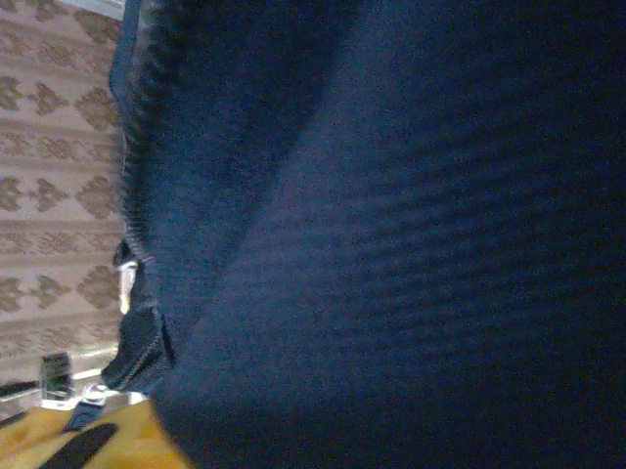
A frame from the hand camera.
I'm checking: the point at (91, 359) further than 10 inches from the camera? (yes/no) Yes.
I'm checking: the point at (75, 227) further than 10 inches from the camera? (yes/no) Yes.
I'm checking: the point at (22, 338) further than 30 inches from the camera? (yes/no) No.
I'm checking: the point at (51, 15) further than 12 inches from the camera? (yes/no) Yes.
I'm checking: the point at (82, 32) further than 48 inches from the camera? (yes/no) No.
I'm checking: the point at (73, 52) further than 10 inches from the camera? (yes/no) Yes.
